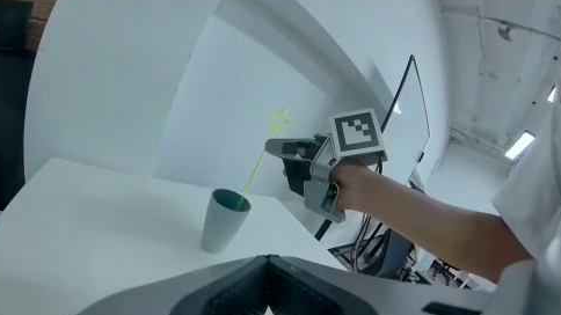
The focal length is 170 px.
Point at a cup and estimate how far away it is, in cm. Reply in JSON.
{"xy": [228, 211], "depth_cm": 29.1}
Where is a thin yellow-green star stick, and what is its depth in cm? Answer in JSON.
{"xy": [279, 119], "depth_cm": 81.3}
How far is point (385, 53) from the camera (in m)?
0.764
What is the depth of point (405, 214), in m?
0.183
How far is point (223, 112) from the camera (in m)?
0.672
